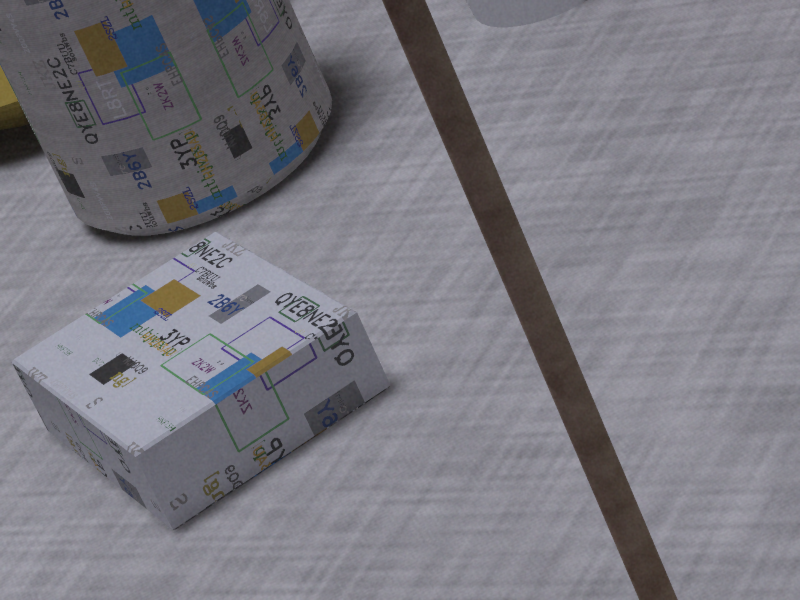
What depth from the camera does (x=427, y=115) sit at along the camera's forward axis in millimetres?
882

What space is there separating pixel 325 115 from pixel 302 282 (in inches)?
5.19

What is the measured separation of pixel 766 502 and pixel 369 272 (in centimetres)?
18.9

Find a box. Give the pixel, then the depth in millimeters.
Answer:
(201, 376), 747 millimeters

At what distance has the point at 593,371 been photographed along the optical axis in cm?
72.7

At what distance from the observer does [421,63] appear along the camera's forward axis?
1.615 feet

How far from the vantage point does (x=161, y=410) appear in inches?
29.12

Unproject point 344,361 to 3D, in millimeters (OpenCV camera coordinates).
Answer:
(-14, 15, 748)

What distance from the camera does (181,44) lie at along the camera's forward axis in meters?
0.848

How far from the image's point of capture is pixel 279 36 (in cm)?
87.2

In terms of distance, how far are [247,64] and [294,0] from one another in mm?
138

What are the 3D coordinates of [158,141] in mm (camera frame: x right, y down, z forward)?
(-69, -45, 858)

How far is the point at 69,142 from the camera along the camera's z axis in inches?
34.19

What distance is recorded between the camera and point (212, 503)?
0.740 meters

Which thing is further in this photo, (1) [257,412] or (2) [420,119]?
(2) [420,119]

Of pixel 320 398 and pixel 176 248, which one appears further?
pixel 176 248

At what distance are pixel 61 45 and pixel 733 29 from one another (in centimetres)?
18.9

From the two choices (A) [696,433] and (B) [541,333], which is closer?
(B) [541,333]
